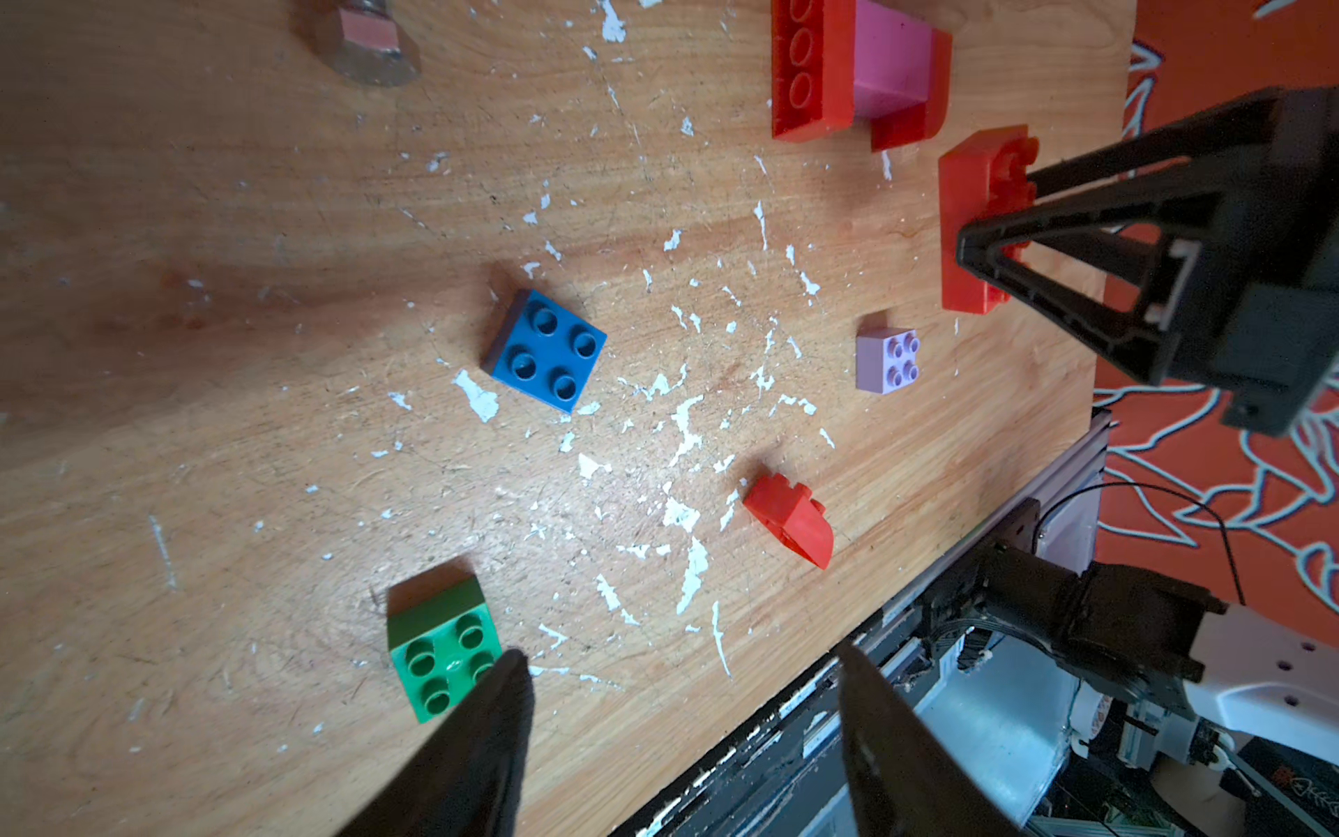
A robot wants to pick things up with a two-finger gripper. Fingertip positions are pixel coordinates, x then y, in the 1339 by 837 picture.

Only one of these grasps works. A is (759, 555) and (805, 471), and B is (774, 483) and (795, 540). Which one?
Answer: A

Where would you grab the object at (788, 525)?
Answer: [[762, 550], [805, 477]]

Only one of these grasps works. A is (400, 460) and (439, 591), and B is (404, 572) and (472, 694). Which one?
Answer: B

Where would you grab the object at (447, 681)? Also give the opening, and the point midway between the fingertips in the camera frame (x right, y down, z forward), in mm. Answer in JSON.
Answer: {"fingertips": [[361, 673], [516, 605]], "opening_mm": 53, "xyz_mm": [-86, 81, 176]}

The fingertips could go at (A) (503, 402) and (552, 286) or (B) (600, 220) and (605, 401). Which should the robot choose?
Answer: A

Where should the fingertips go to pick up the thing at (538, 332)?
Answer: [[469, 312], [599, 384]]

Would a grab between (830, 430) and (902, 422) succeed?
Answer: No

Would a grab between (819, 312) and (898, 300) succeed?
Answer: No

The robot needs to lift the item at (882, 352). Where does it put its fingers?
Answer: [[867, 418], [885, 298]]

